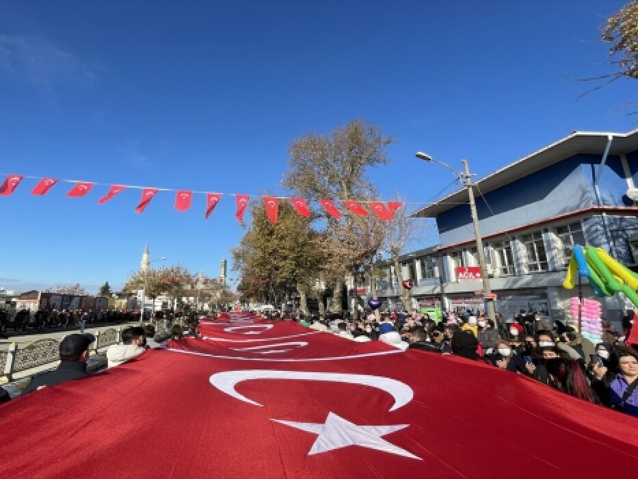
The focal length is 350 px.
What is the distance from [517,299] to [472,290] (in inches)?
137

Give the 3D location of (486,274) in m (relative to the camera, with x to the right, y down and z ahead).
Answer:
(6.25, 1.31, 14.32)

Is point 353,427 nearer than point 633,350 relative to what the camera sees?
Yes

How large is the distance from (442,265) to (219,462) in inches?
1176

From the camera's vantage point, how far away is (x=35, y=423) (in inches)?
77.9

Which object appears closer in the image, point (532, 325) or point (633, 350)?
point (633, 350)

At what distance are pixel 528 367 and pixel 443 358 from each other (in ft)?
6.92

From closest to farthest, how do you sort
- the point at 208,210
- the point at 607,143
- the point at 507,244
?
1. the point at 208,210
2. the point at 607,143
3. the point at 507,244

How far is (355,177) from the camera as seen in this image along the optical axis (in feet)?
95.7

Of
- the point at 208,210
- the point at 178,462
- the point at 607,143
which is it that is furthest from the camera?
the point at 607,143

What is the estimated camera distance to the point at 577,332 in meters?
9.50

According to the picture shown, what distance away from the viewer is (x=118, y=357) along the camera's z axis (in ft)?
18.2

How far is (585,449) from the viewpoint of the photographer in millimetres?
2590

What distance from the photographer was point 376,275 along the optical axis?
29798 millimetres

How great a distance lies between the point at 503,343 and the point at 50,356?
44.4 ft

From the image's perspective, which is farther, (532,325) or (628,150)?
(628,150)

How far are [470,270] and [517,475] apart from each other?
19159mm

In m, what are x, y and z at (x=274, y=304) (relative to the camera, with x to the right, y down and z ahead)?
(-7.32, 10.16, 54.55)

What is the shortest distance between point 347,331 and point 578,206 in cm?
1500

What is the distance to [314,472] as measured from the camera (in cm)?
200

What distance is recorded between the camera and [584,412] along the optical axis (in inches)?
122

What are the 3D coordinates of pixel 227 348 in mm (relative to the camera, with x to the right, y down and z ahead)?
(-1975, 2309, 7202)

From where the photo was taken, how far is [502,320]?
15.8m
